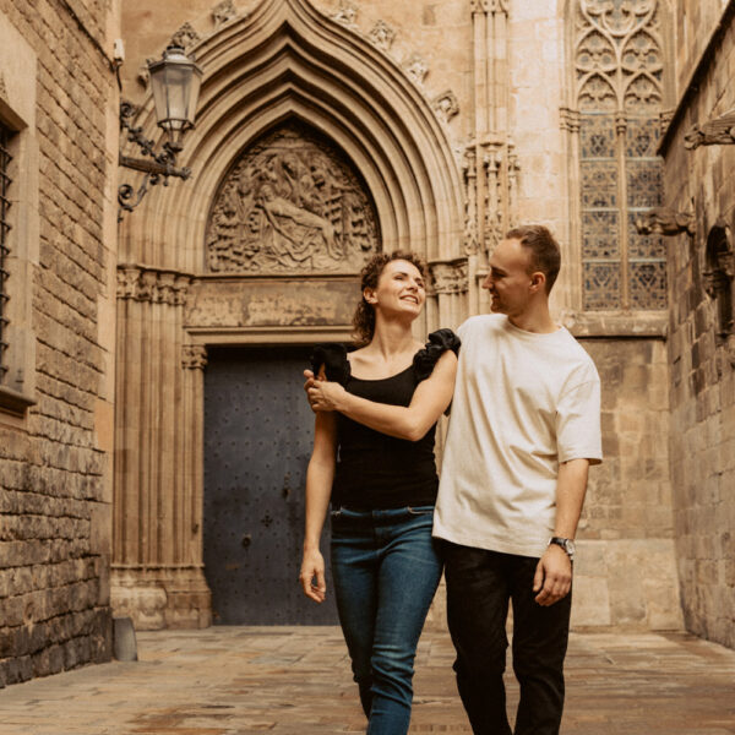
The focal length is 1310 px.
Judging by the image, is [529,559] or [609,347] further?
[609,347]

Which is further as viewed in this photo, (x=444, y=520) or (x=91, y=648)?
(x=91, y=648)

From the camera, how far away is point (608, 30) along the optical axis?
14.7 metres

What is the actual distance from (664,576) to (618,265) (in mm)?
3432

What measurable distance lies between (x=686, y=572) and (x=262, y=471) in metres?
4.77

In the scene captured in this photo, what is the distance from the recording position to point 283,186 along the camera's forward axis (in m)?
15.3

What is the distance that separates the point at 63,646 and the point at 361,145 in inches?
301

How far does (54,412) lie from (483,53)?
23.1 ft

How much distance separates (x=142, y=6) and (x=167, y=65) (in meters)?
4.75

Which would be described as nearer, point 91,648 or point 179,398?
point 91,648

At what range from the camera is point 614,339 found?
1405cm

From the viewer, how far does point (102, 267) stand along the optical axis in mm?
10359

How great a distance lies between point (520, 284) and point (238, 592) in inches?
458

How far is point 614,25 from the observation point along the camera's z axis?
48.4ft

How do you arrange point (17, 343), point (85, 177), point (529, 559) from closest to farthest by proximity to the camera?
point (529, 559), point (17, 343), point (85, 177)

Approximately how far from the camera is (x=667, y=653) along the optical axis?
10.7 meters

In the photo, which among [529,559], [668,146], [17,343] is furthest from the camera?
[668,146]

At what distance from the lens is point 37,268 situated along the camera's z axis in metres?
8.75

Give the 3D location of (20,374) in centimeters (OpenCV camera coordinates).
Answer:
(-222, 4, 838)

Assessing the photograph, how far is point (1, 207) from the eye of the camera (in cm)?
855

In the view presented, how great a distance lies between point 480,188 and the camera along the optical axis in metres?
13.8

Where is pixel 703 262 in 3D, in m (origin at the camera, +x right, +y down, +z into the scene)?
(2.98, -0.93, 11.63)

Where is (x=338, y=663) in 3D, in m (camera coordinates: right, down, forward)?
(-0.22, 2.27, 10.08)
